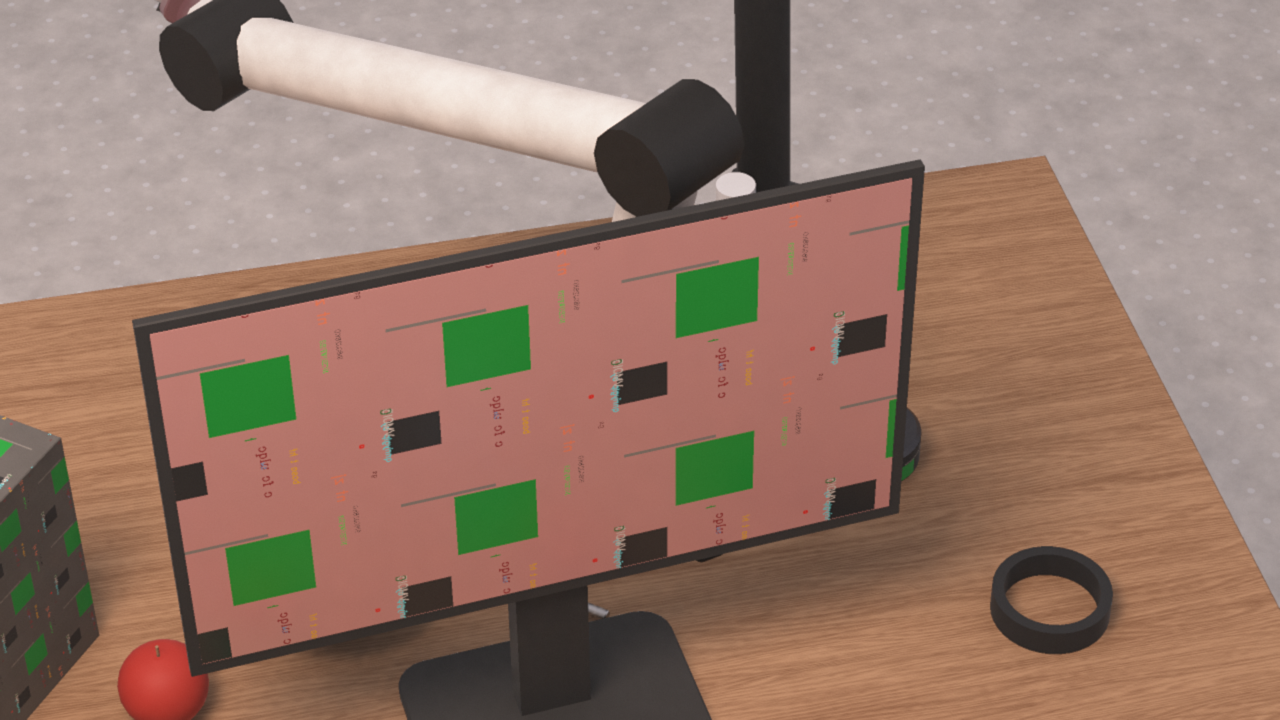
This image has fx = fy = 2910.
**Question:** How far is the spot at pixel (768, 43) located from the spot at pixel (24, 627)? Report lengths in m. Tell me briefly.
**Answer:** Straight line: 0.75 m.

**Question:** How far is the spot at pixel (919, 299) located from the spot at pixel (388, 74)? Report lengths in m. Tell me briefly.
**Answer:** Straight line: 0.53 m.

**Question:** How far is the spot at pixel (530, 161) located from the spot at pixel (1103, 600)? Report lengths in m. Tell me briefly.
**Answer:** Straight line: 1.91 m.

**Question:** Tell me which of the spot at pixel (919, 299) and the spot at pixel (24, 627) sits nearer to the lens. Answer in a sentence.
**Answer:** That's the spot at pixel (24, 627).

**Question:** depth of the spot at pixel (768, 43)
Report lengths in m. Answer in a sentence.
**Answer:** It's roughly 2.35 m from the lens.

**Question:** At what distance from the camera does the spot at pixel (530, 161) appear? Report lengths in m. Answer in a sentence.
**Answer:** It's 4.06 m away.

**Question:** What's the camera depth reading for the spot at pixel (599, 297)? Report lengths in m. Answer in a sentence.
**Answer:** It's 1.94 m away.

